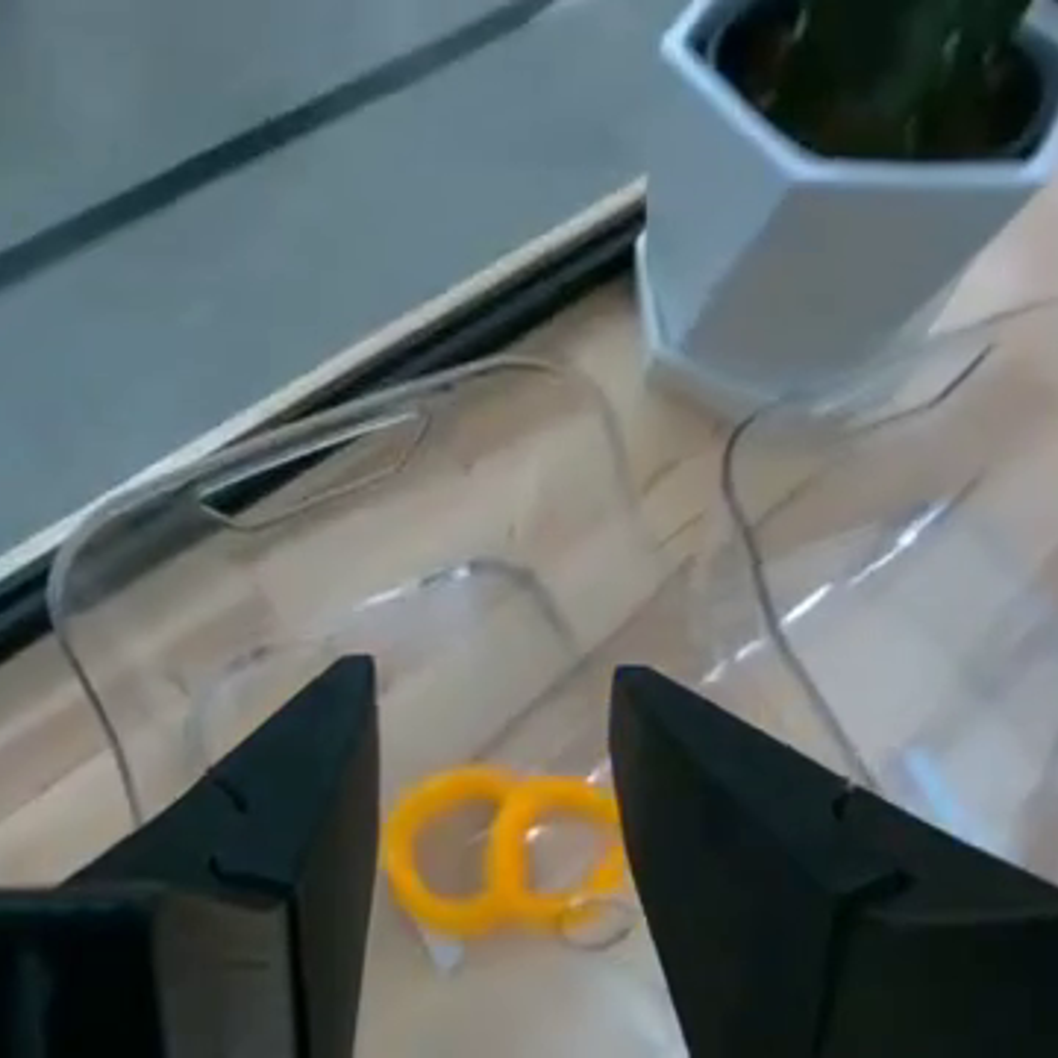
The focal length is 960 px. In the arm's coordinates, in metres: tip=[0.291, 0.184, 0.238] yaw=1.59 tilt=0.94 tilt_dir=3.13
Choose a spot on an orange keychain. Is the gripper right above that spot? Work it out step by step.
Orange keychain: at (498, 847)
Spot straight below the gripper: (426, 1004)
Gap right in the picture ≈ 0.023 m
Gap up in the picture ≈ 0.046 m
Picture right, in the arm's axes = (cos(yaw), sin(yaw)) = (cos(1.59), sin(1.59)) = (-0.019, 1.000)
Picture up, in the arm's axes = (-sin(yaw), cos(yaw)) = (-1.000, -0.019)
Move = gap right · picture right + gap up · picture up = 0.023 · (-0.019, 1.000) + 0.046 · (-1.000, -0.019) = (-0.046, 0.022) m
Goal = tip + move = (0.291, 0.184) + (-0.046, 0.022) = (0.245, 0.206) m
Length of the move = √((-0.046)² + 0.022²) = 0.051 m
Lined up (within 0.02 m)? 0.051 ≥ 0.02, so no
